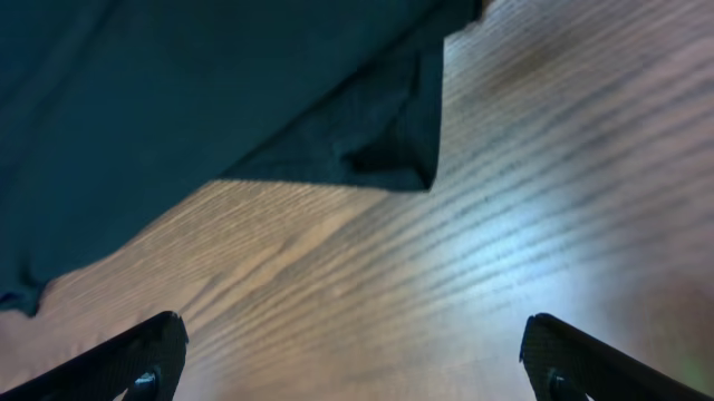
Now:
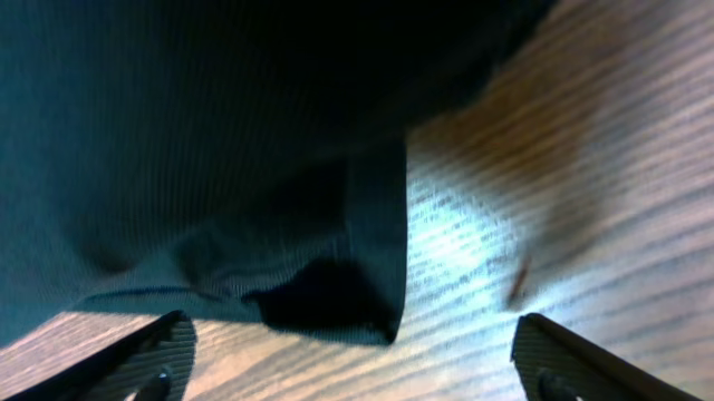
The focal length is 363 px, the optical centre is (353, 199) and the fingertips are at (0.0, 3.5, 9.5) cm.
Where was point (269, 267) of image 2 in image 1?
[362, 126]
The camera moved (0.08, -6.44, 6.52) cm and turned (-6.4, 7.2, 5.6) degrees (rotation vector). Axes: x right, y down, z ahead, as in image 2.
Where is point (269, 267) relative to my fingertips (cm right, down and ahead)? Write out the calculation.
Match in image 1: (362, 126)
Lens distortion: small
Without the rotation = (362, 126) rotated by (6.4, -7.2, -5.6) degrees = (306, 84)
Disparity in y = 84 - 267 = -183 px
Pixels from centre = 84 - 199 = -115 px
Depth = (focal length · move down - pixels from centre · move ahead) / disparity = (363 · (-6.44) - (-115) · 6.52) / (-183) = (-2337.72 - (-749.8)) / (-183) = -1587.92 / (-183) = 8.7 cm
Right of the camera = (x - centre x) · depth / focal length = (269 - 353) · 8.7 / 363 = -2.0 cm
Down from the camera = (y - centre y) · depth / focal length = (267 - 199) · 8.7 / 363 = 1.6 cm
Offset = (right, down, depth) - fingertips = (-2.0, 1.6, 8.7) - (0.0, 3.5, 9.5) = (-2.0, -1.9, -0.8) cm
Is that point where the fingertips would close? no
